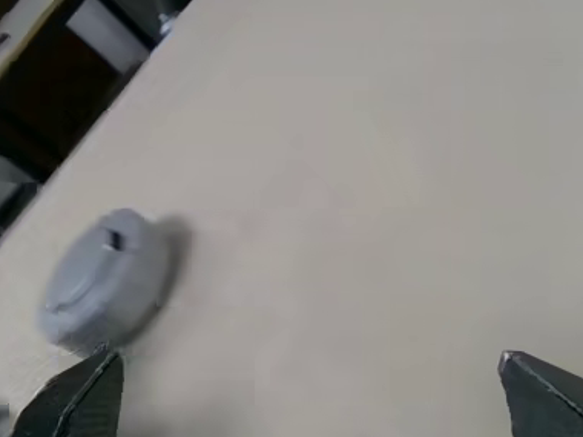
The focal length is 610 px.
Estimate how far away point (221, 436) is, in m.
0.238
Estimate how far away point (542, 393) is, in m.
0.090
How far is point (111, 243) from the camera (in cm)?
34.3
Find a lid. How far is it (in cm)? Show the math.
Location: (106, 278)
Opposite edges: (75, 353), (143, 217)
Size in the image = sqrt((143 - 75)**2 + (353 - 217)**2) = 152 px
Real size ~ 8.7 cm
Depth = focal length * real size / size in the image = 610 * 8.7 / 152 = 34.9 cm
